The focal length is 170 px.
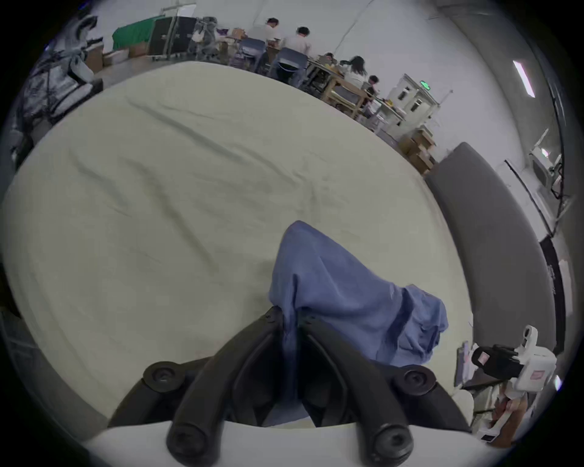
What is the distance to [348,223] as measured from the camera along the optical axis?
14.13 inches

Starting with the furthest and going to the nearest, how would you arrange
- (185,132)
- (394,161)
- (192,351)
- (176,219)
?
(394,161) → (185,132) → (176,219) → (192,351)

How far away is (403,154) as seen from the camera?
413.6 cm

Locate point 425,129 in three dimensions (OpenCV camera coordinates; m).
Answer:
(4.512, -3.543, 3.939)

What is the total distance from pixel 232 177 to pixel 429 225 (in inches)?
31.65

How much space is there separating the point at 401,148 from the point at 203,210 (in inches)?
242.22

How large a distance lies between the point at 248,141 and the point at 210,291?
33.6 cm

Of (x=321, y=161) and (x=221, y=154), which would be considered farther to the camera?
(x=321, y=161)

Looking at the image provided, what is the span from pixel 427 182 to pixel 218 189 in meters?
1.465

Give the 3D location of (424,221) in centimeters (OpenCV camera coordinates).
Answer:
(57.8, -5.6, 60.9)

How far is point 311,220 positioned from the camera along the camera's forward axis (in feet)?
1.030

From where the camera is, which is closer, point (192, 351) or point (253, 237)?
point (192, 351)

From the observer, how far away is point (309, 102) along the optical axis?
773 millimetres

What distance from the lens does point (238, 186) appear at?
0.927 feet

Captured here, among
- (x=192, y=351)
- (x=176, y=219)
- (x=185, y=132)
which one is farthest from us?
(x=185, y=132)

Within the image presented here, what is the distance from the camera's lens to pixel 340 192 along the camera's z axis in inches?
15.93

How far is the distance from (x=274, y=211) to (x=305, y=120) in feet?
1.662

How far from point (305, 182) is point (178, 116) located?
375 mm

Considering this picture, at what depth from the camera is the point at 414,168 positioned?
1.103m

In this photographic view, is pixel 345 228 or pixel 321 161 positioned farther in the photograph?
pixel 321 161

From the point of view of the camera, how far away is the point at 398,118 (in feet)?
7.013

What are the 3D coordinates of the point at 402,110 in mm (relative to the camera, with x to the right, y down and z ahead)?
(1891, -2112, 2046)

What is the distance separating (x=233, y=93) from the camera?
1.624 feet
